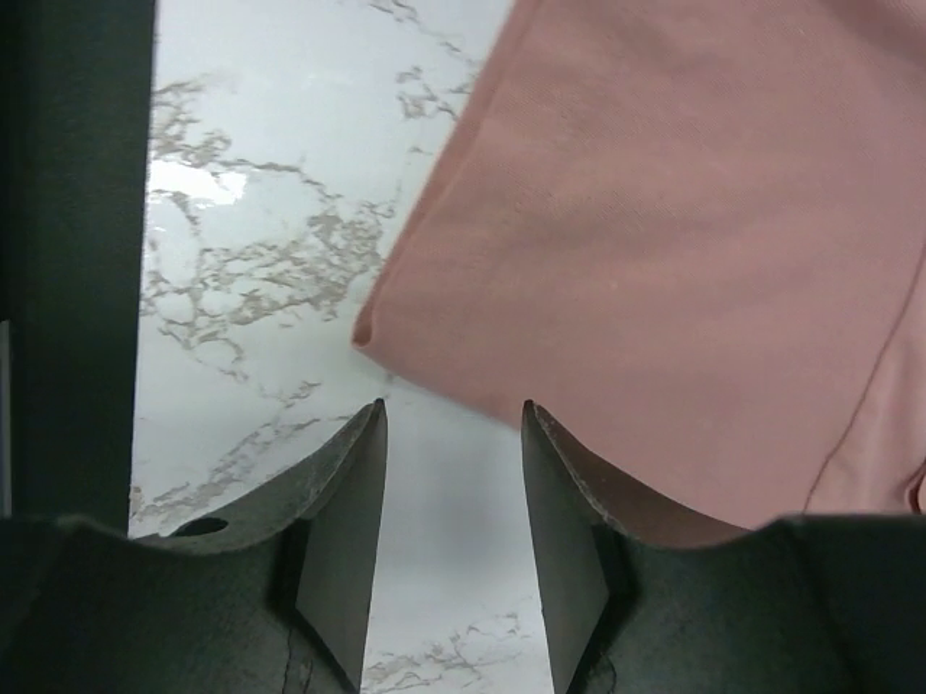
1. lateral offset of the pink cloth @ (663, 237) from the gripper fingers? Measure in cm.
It's 6.4 cm to the right.
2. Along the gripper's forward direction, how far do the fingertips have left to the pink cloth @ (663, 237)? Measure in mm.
It's 56 mm.
